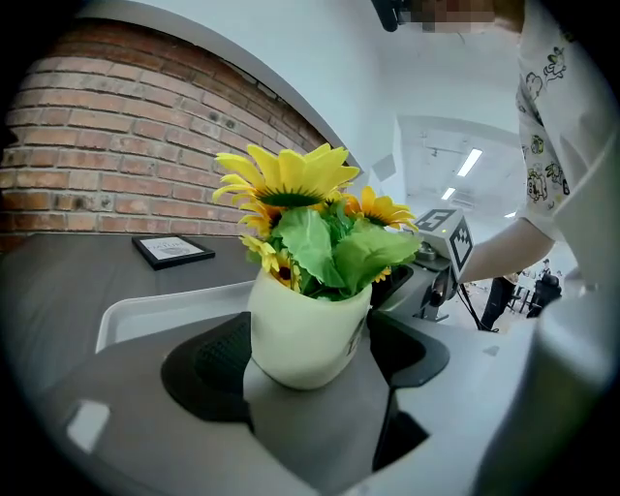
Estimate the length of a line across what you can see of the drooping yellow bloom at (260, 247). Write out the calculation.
Physical size ≈ 2.6 cm
Edge pixels: (251, 236), (278, 270)
Size in the image = √((278 − 251)² + (270 − 236)²) = 43 px
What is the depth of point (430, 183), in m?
3.585
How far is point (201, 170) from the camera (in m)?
0.402
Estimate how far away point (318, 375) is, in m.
0.078
